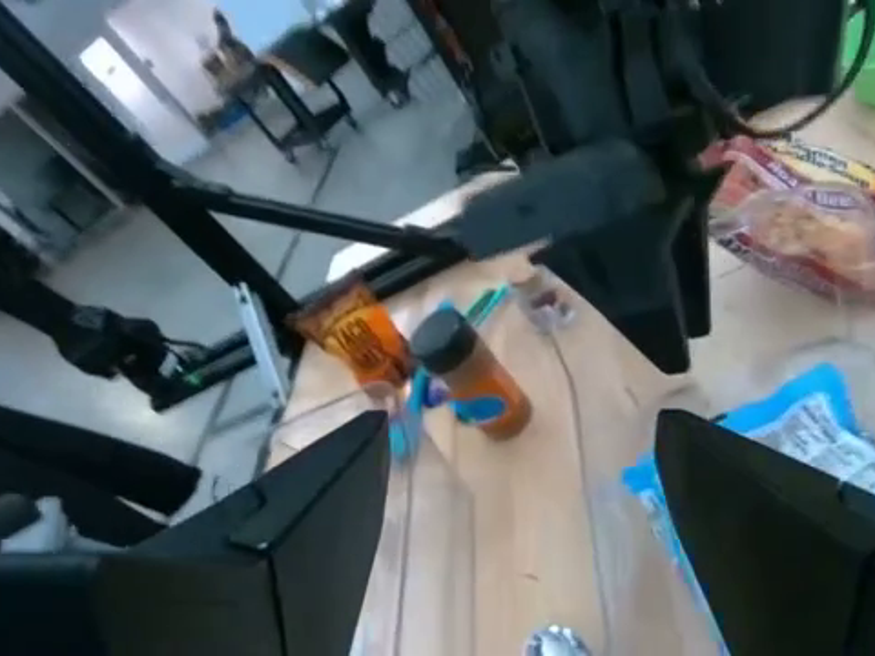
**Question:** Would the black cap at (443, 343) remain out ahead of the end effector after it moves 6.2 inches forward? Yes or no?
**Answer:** yes

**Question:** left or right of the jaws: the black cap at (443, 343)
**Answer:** left

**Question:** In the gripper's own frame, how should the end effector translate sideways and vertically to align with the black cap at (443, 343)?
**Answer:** 1.0 inches left and 3.5 inches down

